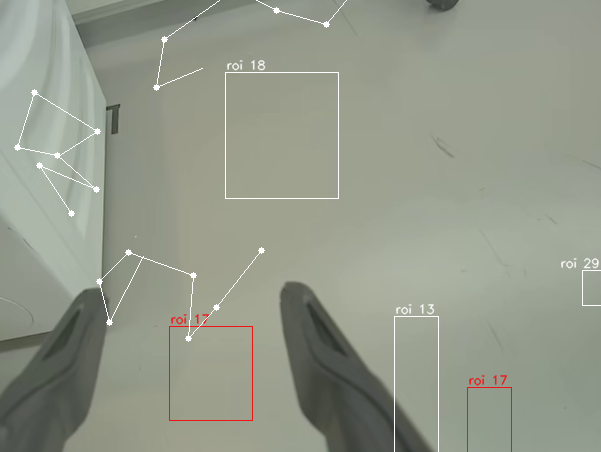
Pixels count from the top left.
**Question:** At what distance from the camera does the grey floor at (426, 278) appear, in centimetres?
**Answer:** 51.2 centimeters.

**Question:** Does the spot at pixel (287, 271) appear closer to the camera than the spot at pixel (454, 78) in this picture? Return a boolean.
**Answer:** True

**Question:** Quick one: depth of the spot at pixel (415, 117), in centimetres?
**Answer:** 67.0 centimeters.

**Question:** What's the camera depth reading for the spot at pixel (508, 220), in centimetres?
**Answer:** 55.7 centimeters.

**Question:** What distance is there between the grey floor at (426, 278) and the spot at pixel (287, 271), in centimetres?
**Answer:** 14.5 centimeters.

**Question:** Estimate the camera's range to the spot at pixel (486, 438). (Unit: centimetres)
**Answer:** 41.1 centimeters.

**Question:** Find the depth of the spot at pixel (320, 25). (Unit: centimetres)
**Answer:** 82.7 centimeters.

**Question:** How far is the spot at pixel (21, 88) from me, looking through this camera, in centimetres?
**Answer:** 36.9 centimeters.

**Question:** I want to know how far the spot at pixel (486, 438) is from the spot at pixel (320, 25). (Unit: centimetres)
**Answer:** 69.2 centimeters.

